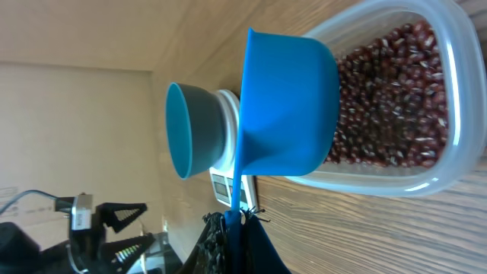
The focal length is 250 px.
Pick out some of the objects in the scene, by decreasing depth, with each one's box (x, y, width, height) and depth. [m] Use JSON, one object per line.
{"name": "white digital kitchen scale", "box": [209, 90, 48, 120], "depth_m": 0.478}
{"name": "teal cup", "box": [165, 83, 60, 97], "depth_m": 0.358}
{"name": "dark red beans", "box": [326, 21, 122, 147], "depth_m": 0.166}
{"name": "clear plastic container", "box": [288, 0, 199, 196], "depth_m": 0.106}

